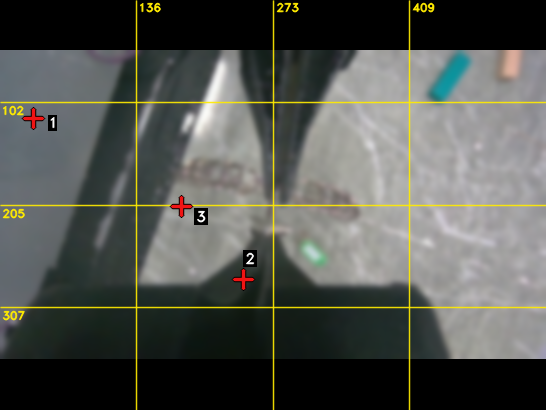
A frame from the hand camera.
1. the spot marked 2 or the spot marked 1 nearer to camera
spot marked 2
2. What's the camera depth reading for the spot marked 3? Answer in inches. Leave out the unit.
16.8
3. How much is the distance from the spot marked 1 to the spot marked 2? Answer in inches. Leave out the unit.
18.9
